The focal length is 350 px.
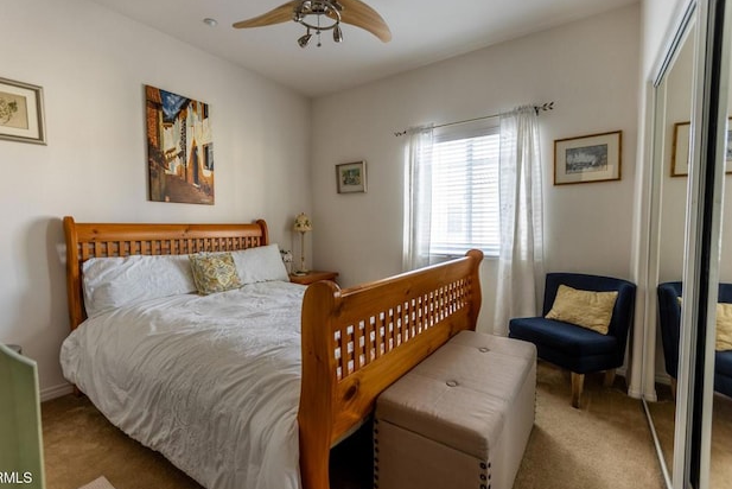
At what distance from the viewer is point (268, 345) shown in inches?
61.7

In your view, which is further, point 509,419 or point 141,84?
point 141,84

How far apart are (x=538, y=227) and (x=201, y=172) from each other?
3010mm

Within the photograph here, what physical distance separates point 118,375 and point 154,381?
362 mm

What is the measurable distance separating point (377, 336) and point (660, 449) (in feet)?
5.32

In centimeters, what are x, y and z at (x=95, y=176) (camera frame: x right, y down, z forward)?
(-201, -50, 254)

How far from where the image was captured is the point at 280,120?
3982 millimetres

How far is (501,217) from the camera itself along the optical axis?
3057 mm

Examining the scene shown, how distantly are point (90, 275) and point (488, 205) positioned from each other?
316 cm

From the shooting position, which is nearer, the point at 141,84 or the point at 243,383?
the point at 243,383

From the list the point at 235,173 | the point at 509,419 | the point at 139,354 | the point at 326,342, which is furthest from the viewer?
the point at 235,173

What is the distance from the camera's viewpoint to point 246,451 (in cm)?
125

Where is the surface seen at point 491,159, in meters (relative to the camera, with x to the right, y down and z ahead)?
(1.15, -0.78, 3.20)

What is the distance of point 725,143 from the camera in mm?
1151

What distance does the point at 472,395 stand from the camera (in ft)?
4.73

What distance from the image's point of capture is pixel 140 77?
276cm

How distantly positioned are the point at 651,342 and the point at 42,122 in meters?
4.21

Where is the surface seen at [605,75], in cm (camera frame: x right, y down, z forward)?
(182, -129, 269)

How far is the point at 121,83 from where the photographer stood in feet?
8.71

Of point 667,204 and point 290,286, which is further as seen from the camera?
point 290,286

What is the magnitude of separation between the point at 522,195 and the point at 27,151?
11.8ft

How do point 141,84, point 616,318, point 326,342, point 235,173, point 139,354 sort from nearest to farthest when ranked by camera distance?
point 326,342, point 139,354, point 616,318, point 141,84, point 235,173

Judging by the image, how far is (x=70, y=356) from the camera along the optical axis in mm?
2188
